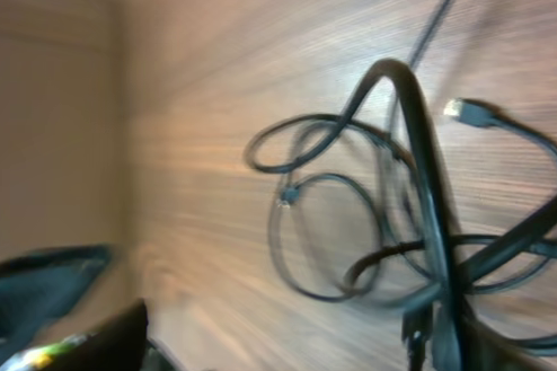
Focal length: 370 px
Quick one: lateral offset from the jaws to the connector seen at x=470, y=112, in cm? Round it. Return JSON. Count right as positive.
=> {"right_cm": 11}
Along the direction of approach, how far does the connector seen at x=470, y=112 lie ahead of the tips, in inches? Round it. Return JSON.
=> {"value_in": 6}
